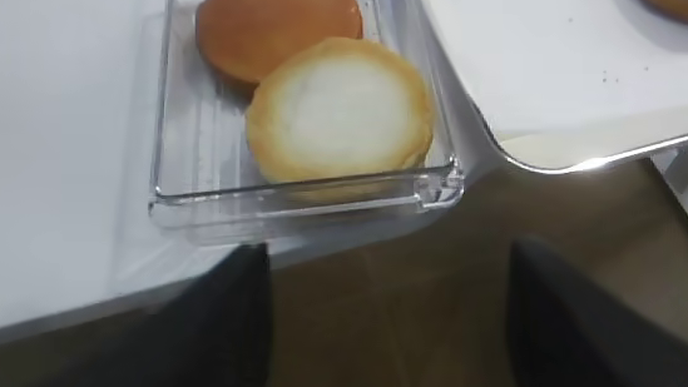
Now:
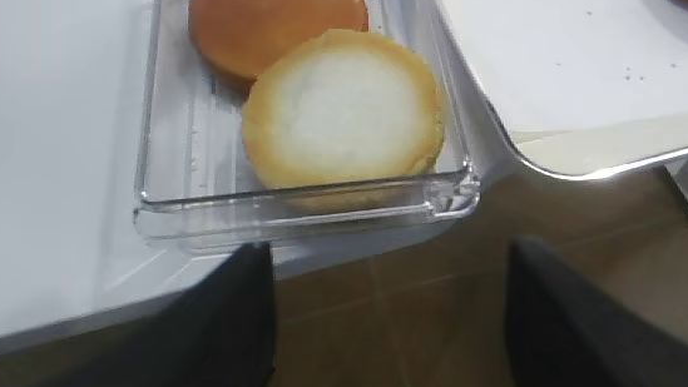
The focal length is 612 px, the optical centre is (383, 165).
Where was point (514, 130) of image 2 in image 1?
[497, 129]
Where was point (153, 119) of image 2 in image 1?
[163, 120]
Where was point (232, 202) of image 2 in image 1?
[237, 196]
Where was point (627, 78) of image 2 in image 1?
[604, 80]
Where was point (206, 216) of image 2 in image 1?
[212, 208]
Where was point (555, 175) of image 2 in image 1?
[537, 170]
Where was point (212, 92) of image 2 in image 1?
[217, 95]
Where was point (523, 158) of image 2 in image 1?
[506, 155]
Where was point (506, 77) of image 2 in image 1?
[491, 80]
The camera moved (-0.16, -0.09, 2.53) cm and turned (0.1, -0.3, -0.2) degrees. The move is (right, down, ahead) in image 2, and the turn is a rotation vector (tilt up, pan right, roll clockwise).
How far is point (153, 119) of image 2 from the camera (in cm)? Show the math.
In image 1: (163, 120)
Lens distortion: small
Without the rotation = (163, 120) rotated by (-0.1, 0.3, 0.2) degrees = (167, 120)
Disparity in x = 167 − 153 = 14 px
Pixels from centre = 167 − 383 = -216 px
Depth = (focal length × move right − pixels from centre × move ahead) ÷ disparity = (612 × (-0.16) − (-216) × 2.53) ÷ 14 = (-97.92 − (-546.48)) ÷ 14 = 448.56 ÷ 14 = 32.0 cm
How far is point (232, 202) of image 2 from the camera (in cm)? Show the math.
In image 1: (237, 196)
Lens distortion: small
Without the rotation = (237, 196) rotated by (-0.1, 0.3, 0.2) degrees = (240, 197)
Disparity in x = 240 − 232 = 8 px, too small to triangulate
Depth ≈ 25.0 cm
